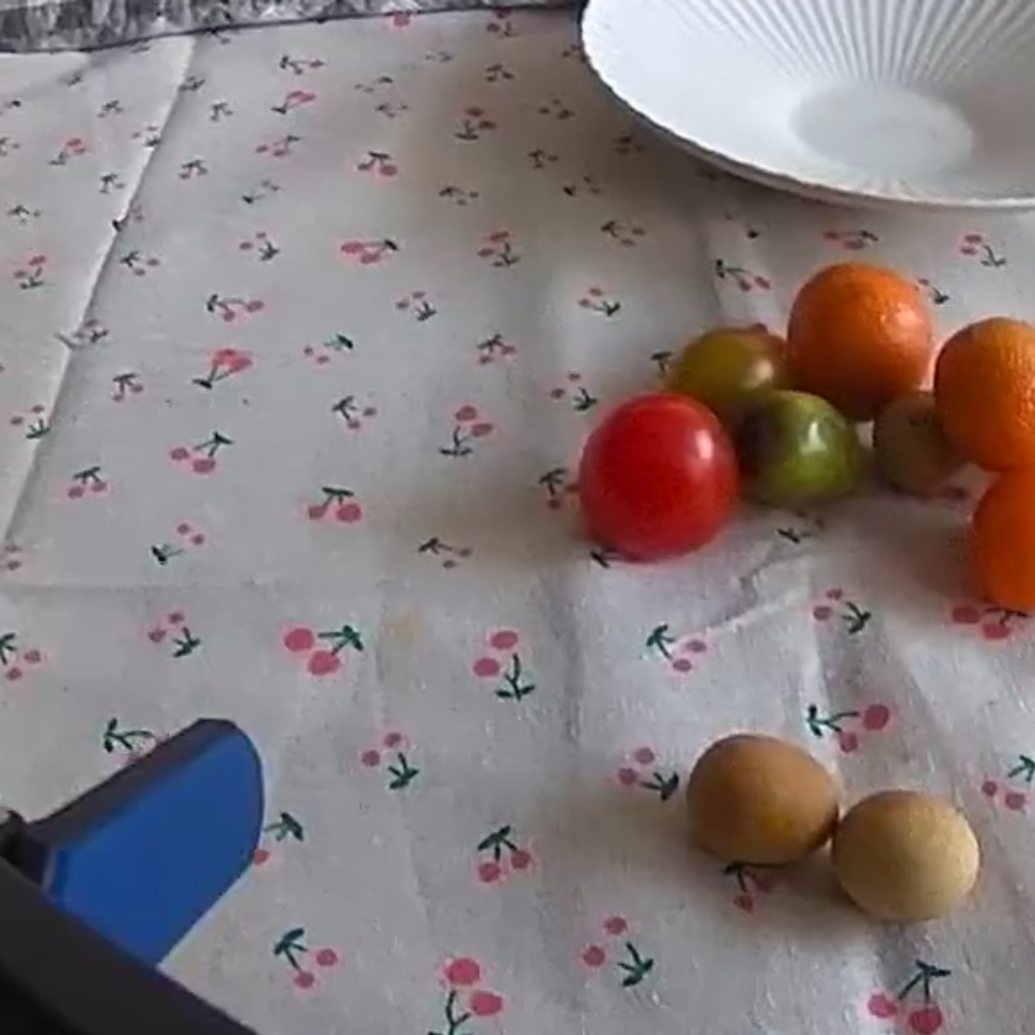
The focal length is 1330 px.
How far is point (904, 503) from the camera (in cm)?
33.1
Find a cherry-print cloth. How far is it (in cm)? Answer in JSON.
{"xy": [63, 410], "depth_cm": 34.5}
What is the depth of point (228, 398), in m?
0.35
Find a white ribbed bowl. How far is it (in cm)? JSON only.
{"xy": [864, 65], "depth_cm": 49.8}
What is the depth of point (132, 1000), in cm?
7.1
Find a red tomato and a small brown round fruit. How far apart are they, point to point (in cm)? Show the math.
Red tomato: at (656, 474), depth ≈ 29.9 cm
Small brown round fruit: at (765, 804), depth ≈ 24.3 cm
Gap in the image plane ≈ 6.4 cm
Depth gap = 29.9 - 24.3 = 5.6 cm
Straight-line distance = √(gap in the image plane² + depth gap²) = √(6.4² + 5.6²) = 8.5 cm
